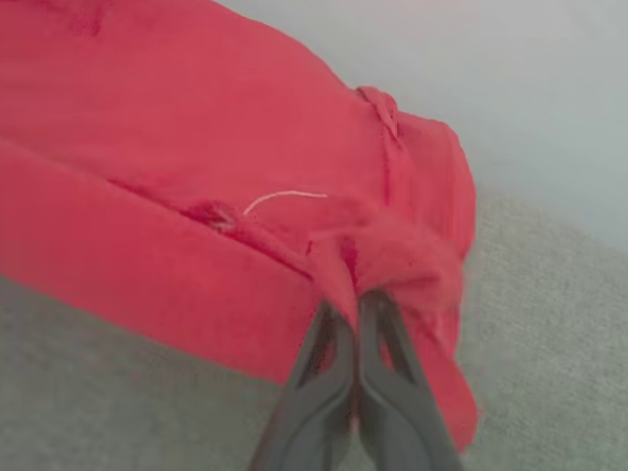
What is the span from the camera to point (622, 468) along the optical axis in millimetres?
204

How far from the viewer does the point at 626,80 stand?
12.26 inches

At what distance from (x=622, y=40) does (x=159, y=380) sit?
30.6 cm

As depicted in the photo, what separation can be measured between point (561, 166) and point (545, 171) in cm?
1.2

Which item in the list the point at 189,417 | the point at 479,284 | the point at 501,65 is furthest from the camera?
the point at 501,65

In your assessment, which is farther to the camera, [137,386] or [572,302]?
[572,302]

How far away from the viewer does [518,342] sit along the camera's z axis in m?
0.23

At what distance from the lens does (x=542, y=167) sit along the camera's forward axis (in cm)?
38.5

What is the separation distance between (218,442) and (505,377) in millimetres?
117

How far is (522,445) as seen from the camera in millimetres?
202

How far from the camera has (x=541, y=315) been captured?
0.776 feet

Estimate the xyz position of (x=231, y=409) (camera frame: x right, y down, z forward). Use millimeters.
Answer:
(-29, 62, 192)

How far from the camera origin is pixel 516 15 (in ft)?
1.00

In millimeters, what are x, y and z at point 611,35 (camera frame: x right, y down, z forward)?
(175, -118, 293)

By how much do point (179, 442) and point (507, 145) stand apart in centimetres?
30.8

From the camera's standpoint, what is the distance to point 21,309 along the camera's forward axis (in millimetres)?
199

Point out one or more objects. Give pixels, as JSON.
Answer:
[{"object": "garment", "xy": [90, 152]}]

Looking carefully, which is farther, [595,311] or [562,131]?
[562,131]
